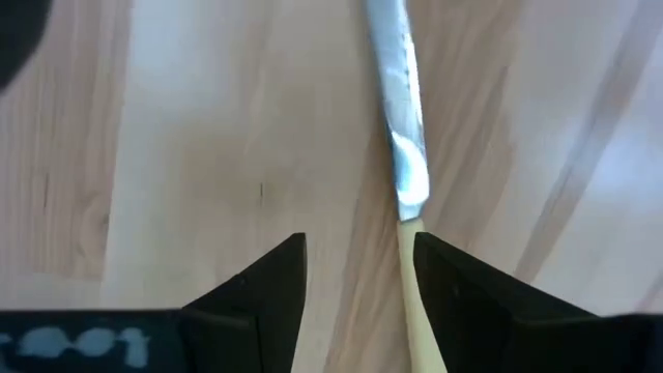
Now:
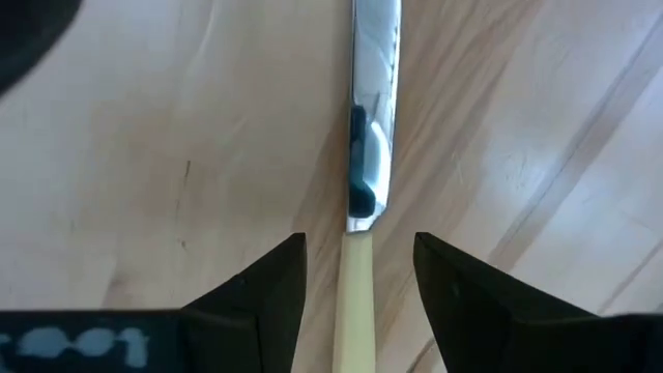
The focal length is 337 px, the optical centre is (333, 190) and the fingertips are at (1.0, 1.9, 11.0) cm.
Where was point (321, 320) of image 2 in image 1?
[389, 313]
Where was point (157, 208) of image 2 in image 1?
[239, 220]
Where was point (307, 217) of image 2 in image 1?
[363, 211]
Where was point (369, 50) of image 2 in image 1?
[389, 65]
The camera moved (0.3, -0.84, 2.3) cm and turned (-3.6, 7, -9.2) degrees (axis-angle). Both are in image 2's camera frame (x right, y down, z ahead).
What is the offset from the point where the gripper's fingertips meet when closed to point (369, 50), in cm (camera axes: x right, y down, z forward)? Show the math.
Match in image 1: (389, 65)
Lens distortion: small
With the camera's turn undone = (389, 65) rotated by (3.6, -7, 9.2) degrees = (369, 50)
Parallax in x = 369 − 369 = 0 px, too small to triangulate
Depth ≈ 10.3 cm
Right of the camera = (x − centre x) × depth ÷ focal length = (369 − 333) × 10.3 ÷ 337 = 1.1 cm
Down from the camera = (y − centre y) × depth ÷ focal length = (50 − 190) × 10.3 ÷ 337 = -4.3 cm
From the fingertips = (right, down, depth) − fingertips = (1.1, -4.3, 10.3) − (1.0, 1.9, 11.0) = (0.1, -6.2, -0.7) cm
Between the fingers? no
